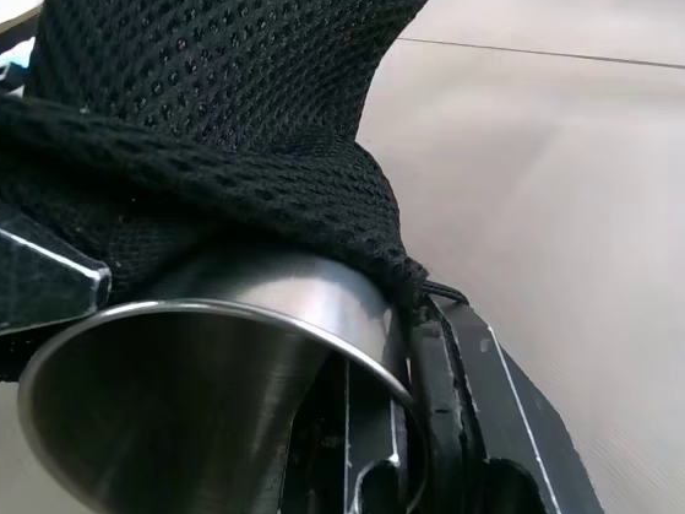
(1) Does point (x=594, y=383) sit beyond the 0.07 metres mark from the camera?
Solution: Yes.
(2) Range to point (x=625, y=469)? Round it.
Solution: 0.09 metres.
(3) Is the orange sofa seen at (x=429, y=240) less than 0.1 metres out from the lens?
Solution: I can't find the orange sofa in this picture.
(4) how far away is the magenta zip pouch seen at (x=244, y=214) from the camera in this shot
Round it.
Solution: This image doesn't seem to have a magenta zip pouch in it.
